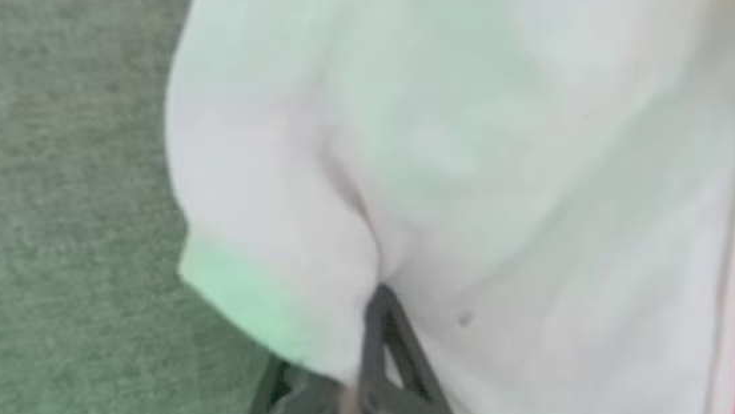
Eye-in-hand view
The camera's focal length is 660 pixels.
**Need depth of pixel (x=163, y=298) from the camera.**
Somewhere near 81 mm.

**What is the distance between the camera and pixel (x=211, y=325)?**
Depth: 82 mm.

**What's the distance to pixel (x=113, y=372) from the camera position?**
It's 82 mm away.

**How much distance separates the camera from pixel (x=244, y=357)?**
Looks like 83 mm.

